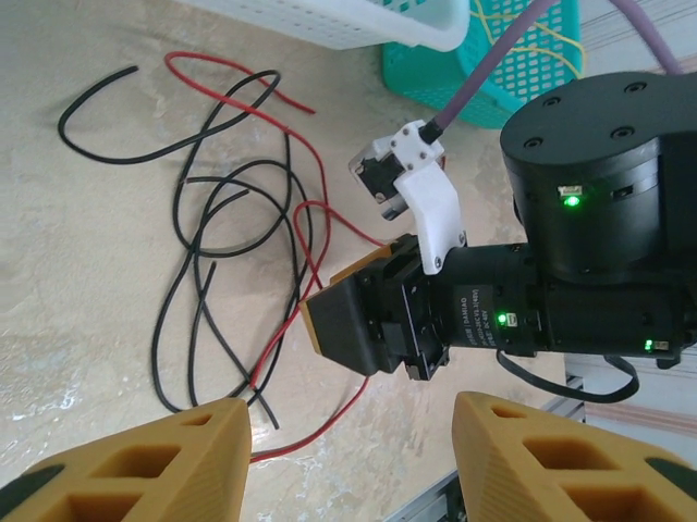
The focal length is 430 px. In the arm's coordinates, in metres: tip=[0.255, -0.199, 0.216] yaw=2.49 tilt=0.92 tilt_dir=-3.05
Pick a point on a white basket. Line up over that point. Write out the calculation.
White basket: pixel (405, 24)
Where the gripper would land: (101, 346)
Offset right in the image ≈ 0.127 m
Offset up in the image ≈ 0.198 m
Image right, in the arm's axes = (cos(yaw), sin(yaw)) = (cos(2.49), sin(2.49)) = (-0.795, 0.606)
Image up, in the arm's axes = (-sin(yaw), cos(yaw)) = (-0.606, -0.795)
Move = offset right × image right + offset up × image up = 0.127 × (-0.795, 0.606) + 0.198 × (-0.606, -0.795) = (-0.221, -0.080) m
Goal = tip + move = (0.255, -0.199) + (-0.221, -0.080) = (0.034, -0.279) m
Length of the move = √((-0.221)² + (-0.080)²) = 0.235 m
Already lined up (within 0.02 m)? 0.235 ≥ 0.02, so no
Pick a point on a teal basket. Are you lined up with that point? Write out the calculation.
Teal basket: pixel (425, 75)
Where the gripper would land: (101, 346)
Offset right in the image ≈ 0.216 m
Offset up in the image ≈ 0.220 m
Image right, in the arm's axes = (cos(yaw), sin(yaw)) = (cos(2.49), sin(2.49)) = (-0.795, 0.606)
Image up, in the arm's axes = (-sin(yaw), cos(yaw)) = (-0.606, -0.795)
Move = offset right × image right + offset up × image up = 0.216 × (-0.795, 0.606) + 0.220 × (-0.606, -0.795) = (-0.305, -0.044) m
Goal = tip + move = (0.255, -0.199) + (-0.305, -0.044) = (-0.050, -0.243) m
Length of the move = √((-0.305)² + (-0.044)²) = 0.308 m
Lined up (within 0.02 m)? 0.308 ≥ 0.02, so no
